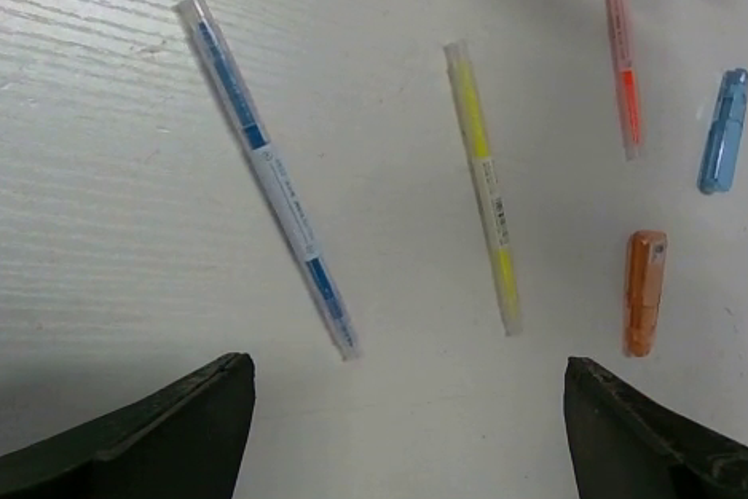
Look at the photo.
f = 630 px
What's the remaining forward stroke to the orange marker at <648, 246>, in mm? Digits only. 196
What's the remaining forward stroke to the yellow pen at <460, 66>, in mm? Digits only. 178
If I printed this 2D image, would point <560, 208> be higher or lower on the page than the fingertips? higher
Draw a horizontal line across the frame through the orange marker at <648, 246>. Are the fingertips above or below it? below
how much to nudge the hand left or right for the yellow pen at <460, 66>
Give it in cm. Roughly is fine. right: 2
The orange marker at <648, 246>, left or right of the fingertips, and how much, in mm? right: 143
